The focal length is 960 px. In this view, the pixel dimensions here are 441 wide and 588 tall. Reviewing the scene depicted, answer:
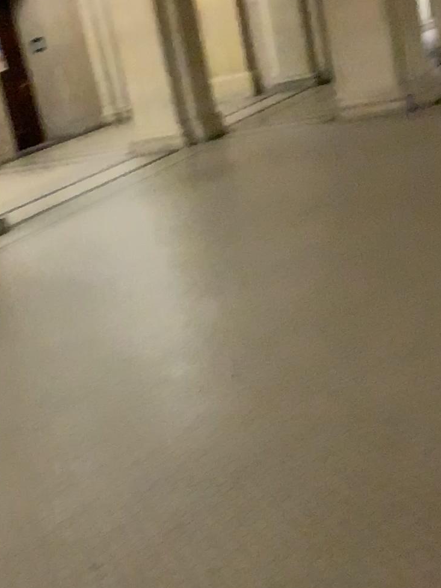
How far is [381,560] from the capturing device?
8.06 feet

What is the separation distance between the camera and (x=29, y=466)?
3453mm

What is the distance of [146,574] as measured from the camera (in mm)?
2596

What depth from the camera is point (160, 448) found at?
339 centimetres

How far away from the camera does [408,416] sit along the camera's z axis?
3.24 m

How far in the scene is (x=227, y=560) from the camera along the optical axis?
2.59 m

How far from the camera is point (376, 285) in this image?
184 inches
